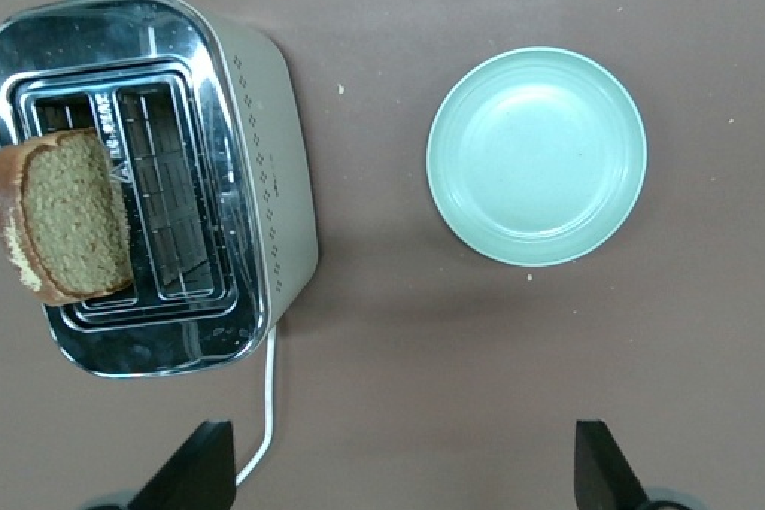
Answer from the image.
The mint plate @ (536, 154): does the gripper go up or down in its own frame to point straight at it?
up
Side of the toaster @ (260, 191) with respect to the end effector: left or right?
left
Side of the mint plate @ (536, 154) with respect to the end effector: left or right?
right
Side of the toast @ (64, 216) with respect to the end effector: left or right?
left
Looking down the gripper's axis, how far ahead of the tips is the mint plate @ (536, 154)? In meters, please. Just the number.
0.381
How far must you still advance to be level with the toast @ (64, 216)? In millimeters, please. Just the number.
185
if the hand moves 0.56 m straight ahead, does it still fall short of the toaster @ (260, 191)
nope
